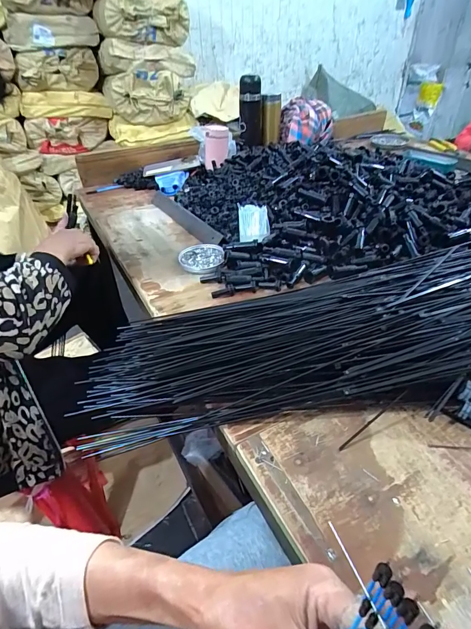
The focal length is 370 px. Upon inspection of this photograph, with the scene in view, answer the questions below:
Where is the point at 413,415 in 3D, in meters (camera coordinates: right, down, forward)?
(0.204, 0.116, 0.423)

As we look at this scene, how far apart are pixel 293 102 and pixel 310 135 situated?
11.9 cm

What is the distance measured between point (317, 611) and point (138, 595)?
12.4 cm

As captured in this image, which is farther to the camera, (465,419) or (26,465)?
(26,465)

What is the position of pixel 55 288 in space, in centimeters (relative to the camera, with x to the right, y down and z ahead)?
(-27.4, -3.9, 56.1)

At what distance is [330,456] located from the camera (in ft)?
1.266

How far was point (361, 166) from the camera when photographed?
0.824 metres

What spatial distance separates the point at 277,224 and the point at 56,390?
53.8cm

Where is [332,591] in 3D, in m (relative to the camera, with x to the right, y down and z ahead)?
(0.057, 0.162, 0.215)

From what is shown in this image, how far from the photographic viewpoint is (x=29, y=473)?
0.666 m

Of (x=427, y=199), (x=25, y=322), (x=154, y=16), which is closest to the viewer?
(x=25, y=322)

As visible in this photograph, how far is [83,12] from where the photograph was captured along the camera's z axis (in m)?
1.647

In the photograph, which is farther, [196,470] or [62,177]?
[62,177]

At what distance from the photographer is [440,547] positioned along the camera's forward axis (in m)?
0.318

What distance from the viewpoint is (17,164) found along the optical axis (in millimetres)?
1837

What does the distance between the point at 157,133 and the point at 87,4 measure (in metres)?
0.565

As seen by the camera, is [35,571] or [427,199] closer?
[35,571]

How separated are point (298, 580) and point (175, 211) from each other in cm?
78.0

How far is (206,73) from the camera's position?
7.475ft

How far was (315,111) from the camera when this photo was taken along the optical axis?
111.9 cm

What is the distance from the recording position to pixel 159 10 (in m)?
1.653

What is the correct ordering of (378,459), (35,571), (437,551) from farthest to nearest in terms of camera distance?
(378,459) → (437,551) → (35,571)

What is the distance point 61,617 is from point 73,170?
2.134 meters
